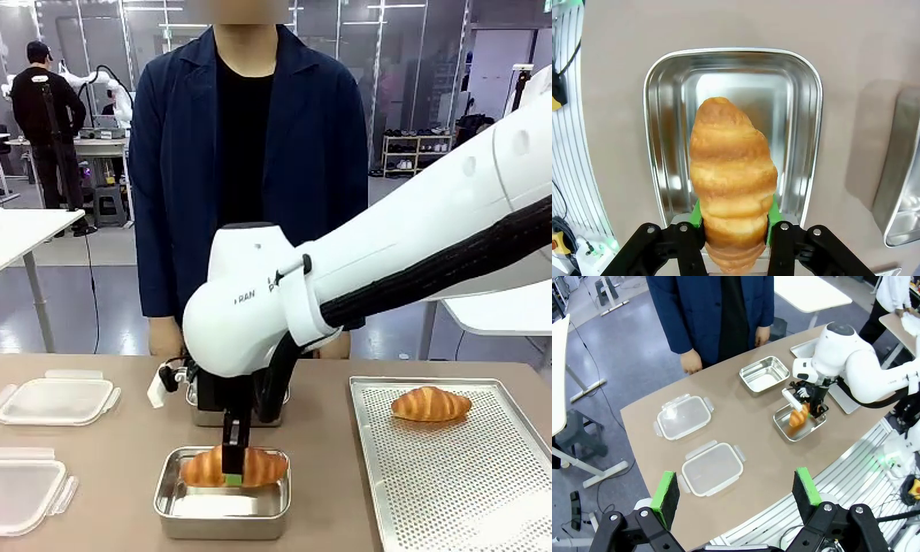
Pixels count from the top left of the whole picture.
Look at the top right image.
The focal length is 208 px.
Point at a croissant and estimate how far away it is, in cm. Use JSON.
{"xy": [731, 172], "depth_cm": 10.0}
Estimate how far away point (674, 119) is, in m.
0.184
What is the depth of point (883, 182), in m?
0.190
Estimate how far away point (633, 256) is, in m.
0.076
